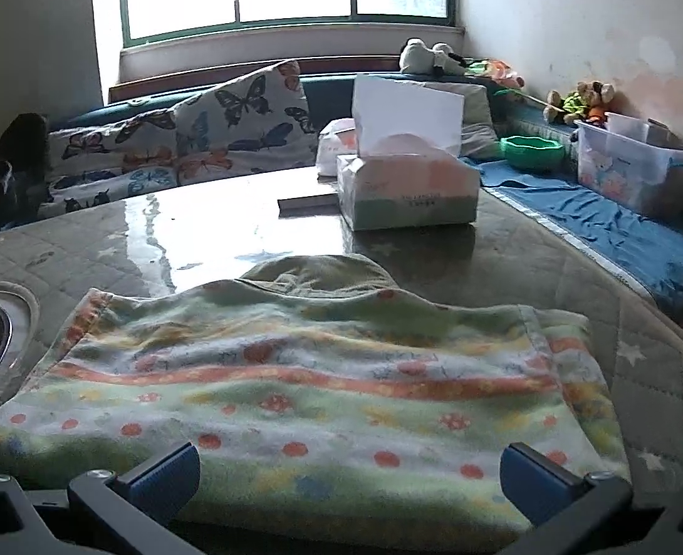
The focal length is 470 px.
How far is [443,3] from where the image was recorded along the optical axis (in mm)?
2703

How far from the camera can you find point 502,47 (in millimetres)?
2352

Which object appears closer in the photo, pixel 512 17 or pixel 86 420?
pixel 86 420

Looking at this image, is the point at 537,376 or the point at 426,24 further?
the point at 426,24

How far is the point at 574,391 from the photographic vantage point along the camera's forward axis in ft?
0.69

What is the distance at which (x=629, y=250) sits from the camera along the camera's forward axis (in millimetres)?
1088

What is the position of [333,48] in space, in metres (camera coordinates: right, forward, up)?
(-0.055, 2.564, 1.384)

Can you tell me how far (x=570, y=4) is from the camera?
1.73m

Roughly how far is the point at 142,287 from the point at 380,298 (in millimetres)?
202

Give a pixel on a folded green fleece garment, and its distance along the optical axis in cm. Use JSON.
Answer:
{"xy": [312, 395], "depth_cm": 20.3}

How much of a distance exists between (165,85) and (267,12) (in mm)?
898

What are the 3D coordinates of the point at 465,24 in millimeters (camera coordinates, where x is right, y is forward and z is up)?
(794, 2665, 1685)

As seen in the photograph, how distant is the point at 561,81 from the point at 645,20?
2.046 ft

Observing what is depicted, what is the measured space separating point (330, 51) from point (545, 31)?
1240mm

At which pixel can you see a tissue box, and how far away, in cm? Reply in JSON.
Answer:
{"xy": [406, 191], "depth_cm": 40.9}

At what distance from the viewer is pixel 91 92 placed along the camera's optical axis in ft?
5.94

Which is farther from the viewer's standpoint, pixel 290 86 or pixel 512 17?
pixel 512 17

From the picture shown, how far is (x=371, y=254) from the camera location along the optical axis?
0.39m

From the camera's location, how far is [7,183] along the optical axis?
1.30 metres
